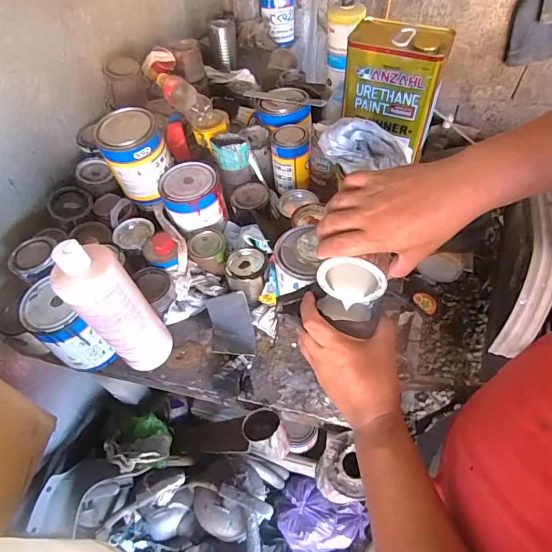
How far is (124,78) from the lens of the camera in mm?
799

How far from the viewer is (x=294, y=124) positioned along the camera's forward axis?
799 mm

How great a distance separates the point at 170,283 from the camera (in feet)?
2.19

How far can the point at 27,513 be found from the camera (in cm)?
78.9

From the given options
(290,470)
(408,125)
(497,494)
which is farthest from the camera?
(290,470)

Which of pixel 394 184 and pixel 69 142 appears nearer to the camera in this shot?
pixel 394 184

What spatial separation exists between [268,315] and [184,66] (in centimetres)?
61.8

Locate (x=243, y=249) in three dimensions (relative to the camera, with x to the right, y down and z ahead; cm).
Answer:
(-5.4, -4.4, 67.9)

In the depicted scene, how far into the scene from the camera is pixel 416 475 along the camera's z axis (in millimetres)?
361

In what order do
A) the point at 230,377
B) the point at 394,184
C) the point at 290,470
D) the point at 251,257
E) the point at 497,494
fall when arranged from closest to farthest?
1. the point at 497,494
2. the point at 394,184
3. the point at 230,377
4. the point at 251,257
5. the point at 290,470

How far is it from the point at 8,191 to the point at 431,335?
1415 mm

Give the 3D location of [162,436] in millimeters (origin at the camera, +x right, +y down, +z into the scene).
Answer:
(-268, 377, 955)

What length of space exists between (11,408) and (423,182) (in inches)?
18.64

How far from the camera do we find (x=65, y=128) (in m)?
0.77

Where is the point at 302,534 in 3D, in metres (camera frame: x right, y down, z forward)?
(0.068, 0.652, 1.025)

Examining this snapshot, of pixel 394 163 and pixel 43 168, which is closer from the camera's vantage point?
pixel 394 163

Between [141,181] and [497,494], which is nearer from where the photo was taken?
[497,494]

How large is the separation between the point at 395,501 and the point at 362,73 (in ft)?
2.19

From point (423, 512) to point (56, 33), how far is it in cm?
86.9

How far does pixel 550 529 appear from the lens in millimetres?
262

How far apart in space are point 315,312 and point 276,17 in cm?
112.9

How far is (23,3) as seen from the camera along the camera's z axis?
2.043 feet

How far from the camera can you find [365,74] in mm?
717
